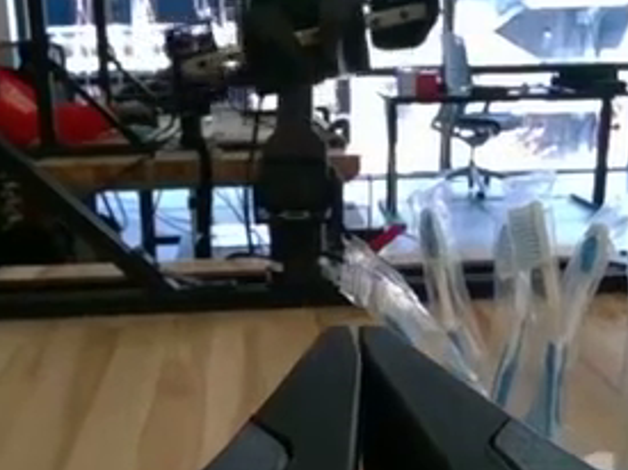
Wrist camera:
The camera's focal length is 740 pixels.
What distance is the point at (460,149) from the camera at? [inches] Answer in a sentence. From the lens, the point at (460,149) is about 184.1 inches away.
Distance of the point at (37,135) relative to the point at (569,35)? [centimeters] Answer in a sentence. In the real scene, the point at (569,35) and the point at (37,135) are separated by 369.6 centimeters, point to point.
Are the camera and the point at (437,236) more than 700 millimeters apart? no
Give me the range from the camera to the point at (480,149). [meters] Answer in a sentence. The camera sees the point at (480,149) at a depth of 4.657 meters.
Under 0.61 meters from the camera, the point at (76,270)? no
